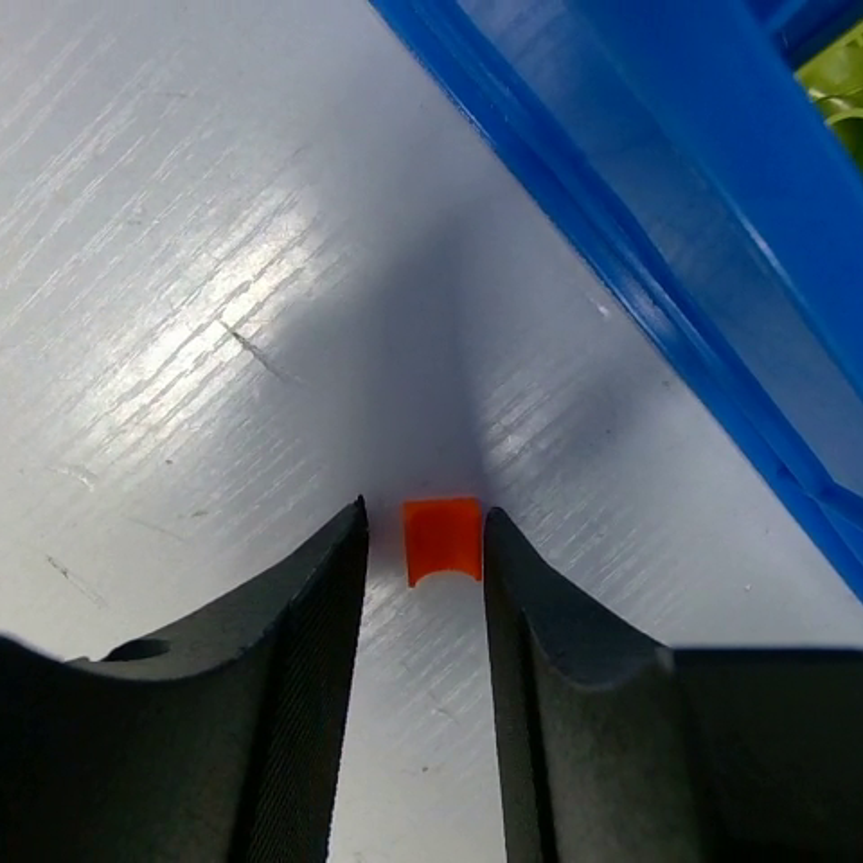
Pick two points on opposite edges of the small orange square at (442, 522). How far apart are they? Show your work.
True span ≈ 1.6 cm
Endpoints: (441, 498), (446, 568)
Span in the image = √((446 − 441)² + (568 − 498)²) = 70 px
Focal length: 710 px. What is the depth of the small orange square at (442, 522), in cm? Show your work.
Depth = focal length × true span / span in the image = 710 × 1.6 / 70 = 16.2 cm
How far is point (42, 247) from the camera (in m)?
0.132
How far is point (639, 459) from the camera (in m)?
0.155
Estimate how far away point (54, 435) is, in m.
0.142
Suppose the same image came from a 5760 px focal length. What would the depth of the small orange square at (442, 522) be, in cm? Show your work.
Depth = focal length × true span / span in the image = 5760 × 1.6 / 70 = 131.7 cm
